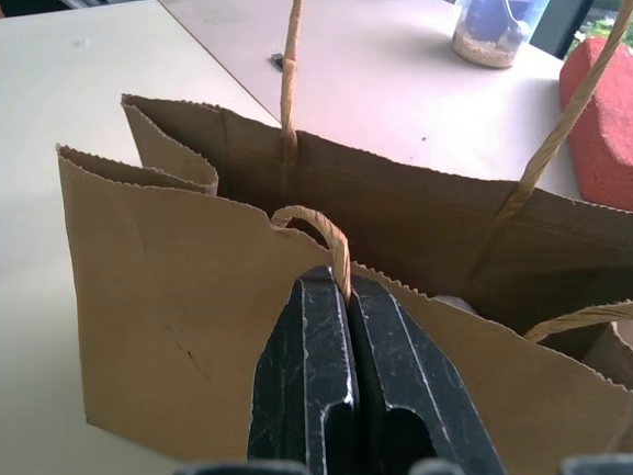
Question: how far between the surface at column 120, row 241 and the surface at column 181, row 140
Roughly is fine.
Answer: 41 mm

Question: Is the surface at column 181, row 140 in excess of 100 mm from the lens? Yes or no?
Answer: yes

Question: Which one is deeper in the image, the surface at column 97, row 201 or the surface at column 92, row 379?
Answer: the surface at column 92, row 379

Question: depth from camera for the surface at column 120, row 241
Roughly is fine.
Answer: 127 mm

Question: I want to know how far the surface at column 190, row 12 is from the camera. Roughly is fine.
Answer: 508 mm

